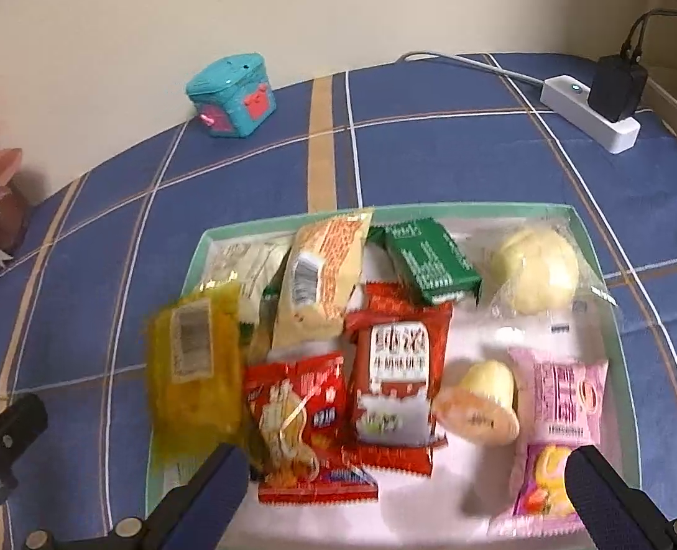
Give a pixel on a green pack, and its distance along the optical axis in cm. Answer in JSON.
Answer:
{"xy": [431, 260], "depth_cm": 22.8}

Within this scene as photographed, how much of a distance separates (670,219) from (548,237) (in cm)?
17.8

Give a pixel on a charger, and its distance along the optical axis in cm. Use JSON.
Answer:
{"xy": [618, 88], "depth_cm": 26.2}

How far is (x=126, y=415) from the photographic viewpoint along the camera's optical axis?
262mm

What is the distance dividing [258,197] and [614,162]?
1.147 feet

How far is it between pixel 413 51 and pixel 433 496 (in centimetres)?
52.0

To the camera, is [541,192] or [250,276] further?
[541,192]

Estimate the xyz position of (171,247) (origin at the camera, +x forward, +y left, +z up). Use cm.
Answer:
(35.0, 16.3, 3.1)

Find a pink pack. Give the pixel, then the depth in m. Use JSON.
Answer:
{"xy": [559, 419], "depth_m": 0.157}

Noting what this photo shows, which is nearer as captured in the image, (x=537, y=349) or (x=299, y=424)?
(x=299, y=424)

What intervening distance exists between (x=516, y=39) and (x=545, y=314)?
1.512 feet

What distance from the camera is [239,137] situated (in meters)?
0.43

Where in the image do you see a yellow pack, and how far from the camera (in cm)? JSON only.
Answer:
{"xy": [192, 363], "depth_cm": 18.6}

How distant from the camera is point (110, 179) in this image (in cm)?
48.3

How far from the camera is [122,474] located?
0.23m

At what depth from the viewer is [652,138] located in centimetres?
31.1

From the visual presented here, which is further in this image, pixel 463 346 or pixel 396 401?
pixel 463 346

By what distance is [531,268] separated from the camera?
7.88 inches

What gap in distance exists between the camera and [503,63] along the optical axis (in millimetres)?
435

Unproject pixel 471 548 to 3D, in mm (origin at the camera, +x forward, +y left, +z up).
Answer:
(160, -68, -148)

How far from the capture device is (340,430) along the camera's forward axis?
0.636ft
